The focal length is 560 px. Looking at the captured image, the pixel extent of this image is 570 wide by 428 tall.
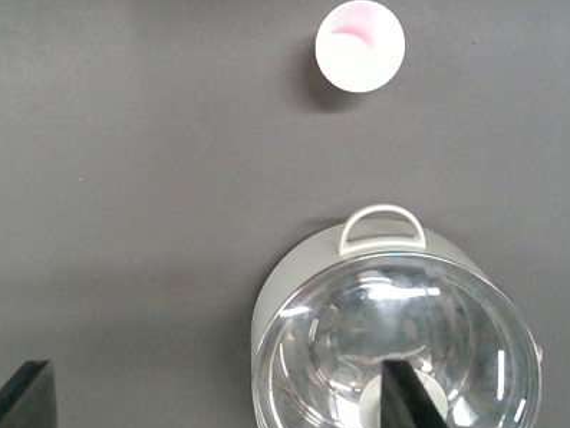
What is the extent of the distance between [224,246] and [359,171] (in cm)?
16.0

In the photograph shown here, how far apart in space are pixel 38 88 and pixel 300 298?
1.110 feet

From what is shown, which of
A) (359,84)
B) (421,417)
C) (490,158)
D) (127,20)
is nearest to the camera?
(421,417)

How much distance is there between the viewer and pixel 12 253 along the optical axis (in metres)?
0.577

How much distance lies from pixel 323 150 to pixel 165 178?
0.165m

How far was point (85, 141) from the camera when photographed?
55.8cm

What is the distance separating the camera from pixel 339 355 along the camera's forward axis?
0.595 m

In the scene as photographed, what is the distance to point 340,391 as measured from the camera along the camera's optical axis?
1.953 ft

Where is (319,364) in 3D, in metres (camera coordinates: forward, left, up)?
(0.592, -0.035, -0.156)

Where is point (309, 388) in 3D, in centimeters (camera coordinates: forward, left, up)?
(58.3, -2.4, -17.9)

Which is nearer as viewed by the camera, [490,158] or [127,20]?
[127,20]

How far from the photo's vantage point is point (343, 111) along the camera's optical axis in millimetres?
565

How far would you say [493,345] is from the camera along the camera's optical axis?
1.763 ft

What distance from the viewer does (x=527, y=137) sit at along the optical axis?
22.74 inches

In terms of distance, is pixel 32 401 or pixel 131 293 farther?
pixel 131 293

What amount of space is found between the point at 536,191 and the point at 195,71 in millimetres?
370

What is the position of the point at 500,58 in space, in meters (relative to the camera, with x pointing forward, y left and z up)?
(0.561, -0.214, 0.156)

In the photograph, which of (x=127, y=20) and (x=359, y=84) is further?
(x=127, y=20)

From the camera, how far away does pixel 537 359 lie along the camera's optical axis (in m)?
0.488

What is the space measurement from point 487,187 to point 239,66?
28.3cm

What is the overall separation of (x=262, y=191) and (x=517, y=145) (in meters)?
0.264

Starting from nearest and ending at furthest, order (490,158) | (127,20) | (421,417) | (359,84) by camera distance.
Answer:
(421,417)
(359,84)
(127,20)
(490,158)

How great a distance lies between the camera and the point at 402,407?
0.132 metres
